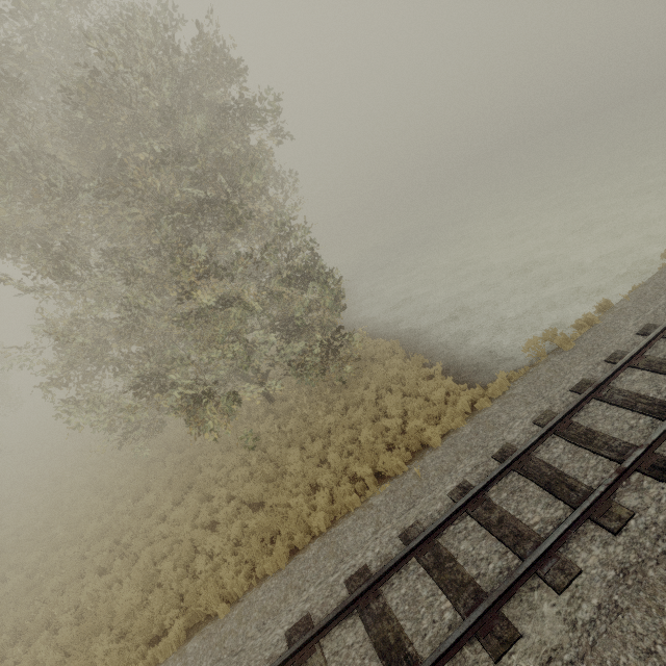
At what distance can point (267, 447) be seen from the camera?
1253 cm

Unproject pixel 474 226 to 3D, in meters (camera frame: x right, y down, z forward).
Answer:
(12.97, -9.81, 30.62)

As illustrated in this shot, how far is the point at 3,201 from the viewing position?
762 cm

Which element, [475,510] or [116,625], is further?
[116,625]

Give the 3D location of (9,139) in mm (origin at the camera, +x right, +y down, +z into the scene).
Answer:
(-8612, -5145, 8875)

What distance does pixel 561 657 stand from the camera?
4652 millimetres

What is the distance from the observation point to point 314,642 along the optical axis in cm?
598

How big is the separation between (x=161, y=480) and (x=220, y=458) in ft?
9.14

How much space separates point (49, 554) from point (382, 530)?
522 inches

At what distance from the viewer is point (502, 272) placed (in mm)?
19172

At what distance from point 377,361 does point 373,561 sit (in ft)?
31.2

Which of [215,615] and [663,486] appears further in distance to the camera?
[215,615]

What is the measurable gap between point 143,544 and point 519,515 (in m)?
11.7

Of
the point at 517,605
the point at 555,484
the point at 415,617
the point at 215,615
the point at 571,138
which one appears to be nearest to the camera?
the point at 517,605

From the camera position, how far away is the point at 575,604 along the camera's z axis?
197 inches

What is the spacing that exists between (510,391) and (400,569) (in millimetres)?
5777

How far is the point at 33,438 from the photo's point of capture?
97.8ft

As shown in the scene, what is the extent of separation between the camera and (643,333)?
29.5 ft

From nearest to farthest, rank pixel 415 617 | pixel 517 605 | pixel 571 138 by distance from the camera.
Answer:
pixel 517 605, pixel 415 617, pixel 571 138

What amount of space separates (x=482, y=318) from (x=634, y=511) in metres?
10.4

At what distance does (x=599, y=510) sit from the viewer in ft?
19.2

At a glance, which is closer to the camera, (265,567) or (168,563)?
(265,567)

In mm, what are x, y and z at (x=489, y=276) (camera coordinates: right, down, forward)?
(9105, -3297, 19359)
